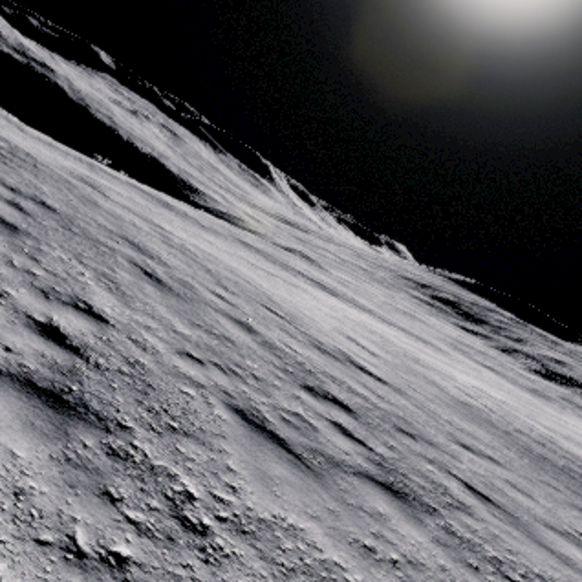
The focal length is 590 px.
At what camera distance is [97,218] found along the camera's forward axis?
11.0 metres

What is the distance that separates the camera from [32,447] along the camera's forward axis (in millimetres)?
3560

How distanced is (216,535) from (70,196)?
9269mm

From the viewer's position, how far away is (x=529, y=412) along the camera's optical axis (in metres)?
25.5

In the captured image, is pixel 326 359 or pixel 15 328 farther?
pixel 326 359

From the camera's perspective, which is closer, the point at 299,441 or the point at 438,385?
the point at 299,441

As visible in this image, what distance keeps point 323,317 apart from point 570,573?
954 centimetres

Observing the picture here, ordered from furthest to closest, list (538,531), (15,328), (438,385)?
1. (438,385)
2. (538,531)
3. (15,328)

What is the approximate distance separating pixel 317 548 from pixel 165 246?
8.95 meters

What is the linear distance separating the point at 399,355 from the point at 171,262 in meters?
9.23

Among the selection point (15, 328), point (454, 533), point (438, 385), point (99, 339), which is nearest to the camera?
point (15, 328)

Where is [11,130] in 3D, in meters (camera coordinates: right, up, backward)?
(-22.14, 12.68, -43.29)

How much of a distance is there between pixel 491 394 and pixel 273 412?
1922 centimetres

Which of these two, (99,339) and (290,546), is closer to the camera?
(290,546)

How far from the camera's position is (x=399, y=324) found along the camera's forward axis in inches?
2536

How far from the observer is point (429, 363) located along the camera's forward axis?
869 inches

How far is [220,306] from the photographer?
402 inches

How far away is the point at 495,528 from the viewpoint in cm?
773

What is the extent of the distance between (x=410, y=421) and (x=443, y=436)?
32.1 inches

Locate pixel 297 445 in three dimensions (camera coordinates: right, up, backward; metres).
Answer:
(0.02, -1.66, -6.35)

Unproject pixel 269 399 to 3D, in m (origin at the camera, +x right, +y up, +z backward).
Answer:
(-0.30, -1.33, -7.19)

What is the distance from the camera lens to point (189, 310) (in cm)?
879

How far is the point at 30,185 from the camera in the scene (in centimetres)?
1013
